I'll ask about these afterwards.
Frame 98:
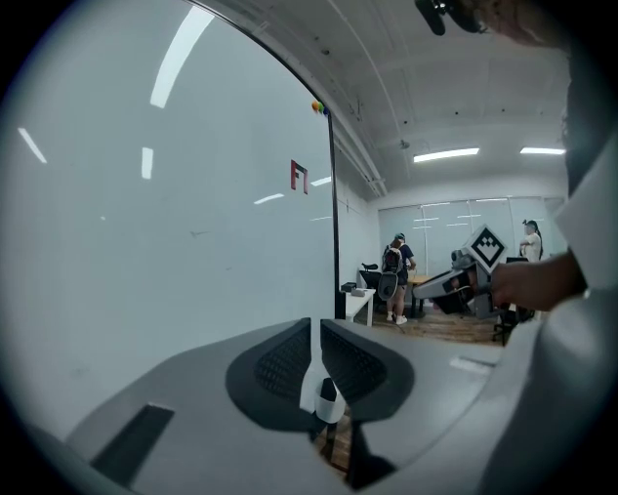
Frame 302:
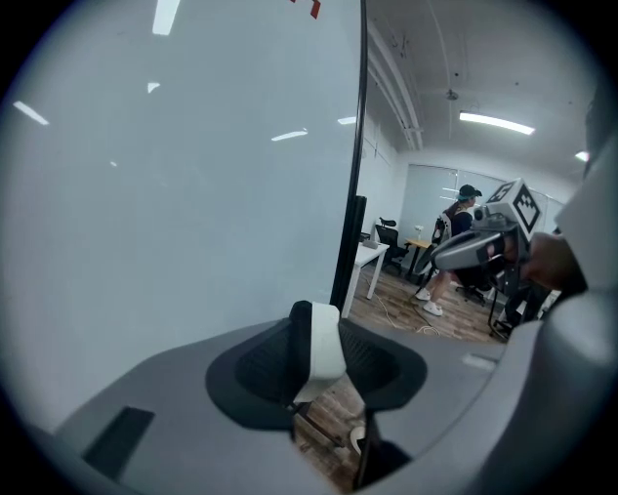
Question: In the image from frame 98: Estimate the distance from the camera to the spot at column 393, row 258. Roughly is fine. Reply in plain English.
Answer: 2.2 m.

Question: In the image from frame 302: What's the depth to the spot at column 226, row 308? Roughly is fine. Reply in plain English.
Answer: Approximately 0.1 m.

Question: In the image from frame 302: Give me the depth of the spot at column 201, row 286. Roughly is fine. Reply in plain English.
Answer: 0.1 m or so.

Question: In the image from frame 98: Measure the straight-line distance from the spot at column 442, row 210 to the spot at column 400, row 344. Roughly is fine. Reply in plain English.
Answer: Around 4.1 m, point to point.

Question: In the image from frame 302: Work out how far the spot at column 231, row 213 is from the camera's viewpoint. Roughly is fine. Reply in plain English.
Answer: That's 0.1 m.

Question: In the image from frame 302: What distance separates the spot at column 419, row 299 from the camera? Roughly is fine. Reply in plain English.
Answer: I'd say 1.9 m.

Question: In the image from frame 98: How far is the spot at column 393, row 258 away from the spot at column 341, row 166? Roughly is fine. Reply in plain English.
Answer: Somewhere around 2.0 m.

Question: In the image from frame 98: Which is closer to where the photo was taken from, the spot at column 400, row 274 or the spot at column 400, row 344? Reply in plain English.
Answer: The spot at column 400, row 344 is in front.

